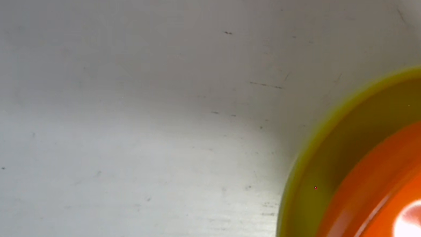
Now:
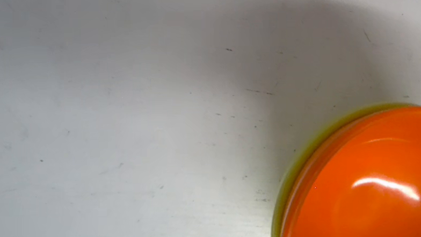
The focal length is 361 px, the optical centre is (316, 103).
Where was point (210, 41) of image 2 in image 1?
[205, 22]
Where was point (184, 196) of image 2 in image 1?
[176, 210]
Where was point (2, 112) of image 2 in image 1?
out of view
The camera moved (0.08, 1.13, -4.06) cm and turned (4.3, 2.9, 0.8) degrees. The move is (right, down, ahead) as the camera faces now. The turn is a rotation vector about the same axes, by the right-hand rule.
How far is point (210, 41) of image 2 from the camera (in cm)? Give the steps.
Same point in image 1: (205, 22)
Lens distortion: small, but non-square pixels can throw off triangulation
Depth ~ 19.9 cm
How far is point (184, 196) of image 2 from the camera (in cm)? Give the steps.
Same point in image 1: (176, 210)
Lens distortion: small, but non-square pixels can throw off triangulation
Depth ~ 20.1 cm
